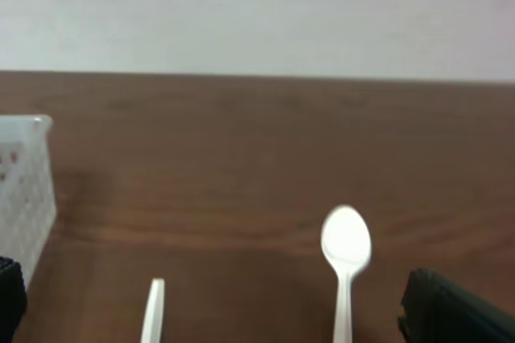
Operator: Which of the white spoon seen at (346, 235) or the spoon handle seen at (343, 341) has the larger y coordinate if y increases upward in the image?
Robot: the white spoon
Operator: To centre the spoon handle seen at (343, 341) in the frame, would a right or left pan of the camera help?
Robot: right
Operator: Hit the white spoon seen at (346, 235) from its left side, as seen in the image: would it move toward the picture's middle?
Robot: no
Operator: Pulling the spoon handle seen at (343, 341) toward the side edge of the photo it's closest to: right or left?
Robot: right
